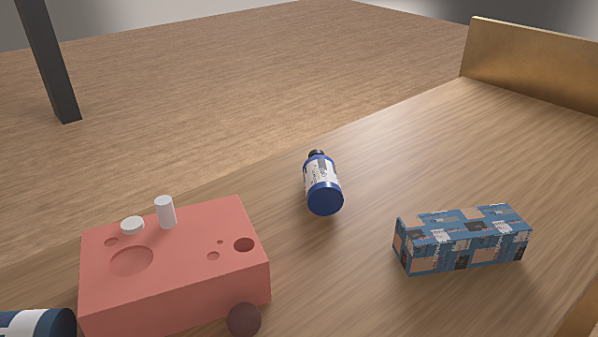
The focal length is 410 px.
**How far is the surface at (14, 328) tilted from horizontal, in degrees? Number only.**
13

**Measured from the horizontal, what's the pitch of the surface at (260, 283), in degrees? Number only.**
90

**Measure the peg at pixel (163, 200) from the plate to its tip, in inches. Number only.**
1.5

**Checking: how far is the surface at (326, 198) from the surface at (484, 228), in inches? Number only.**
8.7

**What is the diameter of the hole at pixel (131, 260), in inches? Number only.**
2.0

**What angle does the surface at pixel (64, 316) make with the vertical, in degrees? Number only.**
0

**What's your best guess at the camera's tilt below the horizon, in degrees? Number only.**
33

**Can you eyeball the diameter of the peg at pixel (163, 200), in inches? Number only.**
0.8

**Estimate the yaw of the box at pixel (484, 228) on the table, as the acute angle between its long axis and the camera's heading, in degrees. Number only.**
79

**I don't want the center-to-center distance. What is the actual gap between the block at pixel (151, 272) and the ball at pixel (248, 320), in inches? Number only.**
0.3

